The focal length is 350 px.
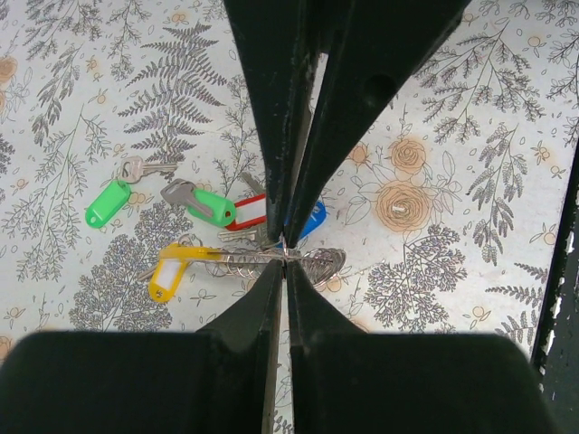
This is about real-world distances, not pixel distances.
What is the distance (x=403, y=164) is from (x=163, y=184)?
198 mm

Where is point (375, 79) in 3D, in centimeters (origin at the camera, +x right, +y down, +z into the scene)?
(2.0, -3.4, 8.4)

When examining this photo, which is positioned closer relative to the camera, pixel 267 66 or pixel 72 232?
pixel 267 66

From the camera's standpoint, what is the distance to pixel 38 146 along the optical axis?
32.7 centimetres

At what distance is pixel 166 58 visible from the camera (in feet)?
1.07

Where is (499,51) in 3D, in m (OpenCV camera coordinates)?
(0.167, -0.137, 0.280)

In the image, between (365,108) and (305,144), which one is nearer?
(365,108)

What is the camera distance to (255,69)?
0.09m

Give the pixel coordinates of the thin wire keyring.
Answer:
(240, 260)

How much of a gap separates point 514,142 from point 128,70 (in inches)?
13.36

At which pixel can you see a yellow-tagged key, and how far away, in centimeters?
(171,269), 27.6 centimeters

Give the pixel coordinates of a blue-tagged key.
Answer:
[313,217]

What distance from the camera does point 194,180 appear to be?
29.5cm

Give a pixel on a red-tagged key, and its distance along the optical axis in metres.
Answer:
(246,213), 0.281 metres

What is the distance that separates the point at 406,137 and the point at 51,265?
31.5 cm

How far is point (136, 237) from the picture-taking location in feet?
0.96

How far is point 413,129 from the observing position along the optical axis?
27.6 centimetres

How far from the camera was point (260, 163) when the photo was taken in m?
0.29

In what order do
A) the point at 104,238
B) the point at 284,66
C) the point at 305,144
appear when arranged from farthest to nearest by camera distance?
the point at 104,238 > the point at 305,144 > the point at 284,66

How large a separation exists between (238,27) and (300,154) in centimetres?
4.5

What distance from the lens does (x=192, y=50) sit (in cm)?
32.4
